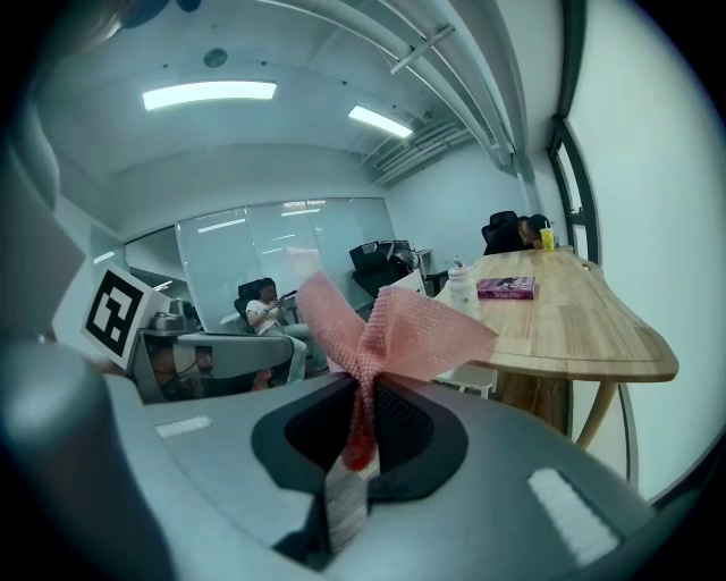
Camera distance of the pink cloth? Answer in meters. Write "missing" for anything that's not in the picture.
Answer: 0.10
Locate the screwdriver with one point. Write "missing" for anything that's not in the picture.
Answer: missing
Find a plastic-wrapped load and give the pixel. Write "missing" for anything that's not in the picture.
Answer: missing
